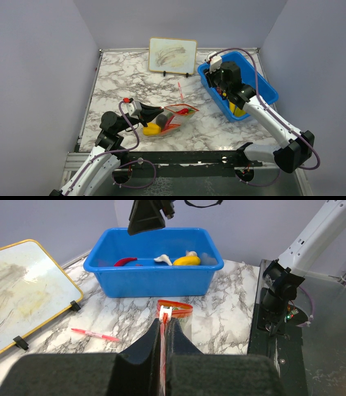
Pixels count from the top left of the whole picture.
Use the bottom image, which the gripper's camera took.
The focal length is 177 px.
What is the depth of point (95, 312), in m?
0.515
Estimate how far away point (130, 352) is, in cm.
7.8
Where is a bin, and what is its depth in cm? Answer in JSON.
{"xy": [155, 281], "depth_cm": 51.4}
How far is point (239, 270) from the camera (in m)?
0.705
